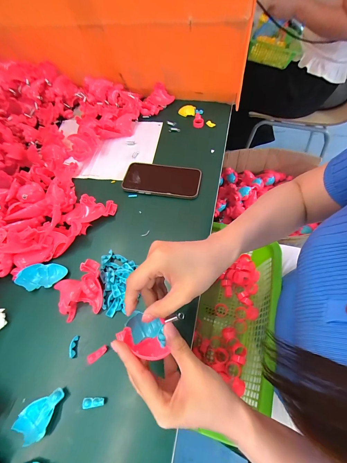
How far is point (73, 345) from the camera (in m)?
0.318
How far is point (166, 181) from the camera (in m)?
0.457
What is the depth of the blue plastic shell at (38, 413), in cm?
27.9
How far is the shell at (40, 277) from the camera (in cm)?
37.0
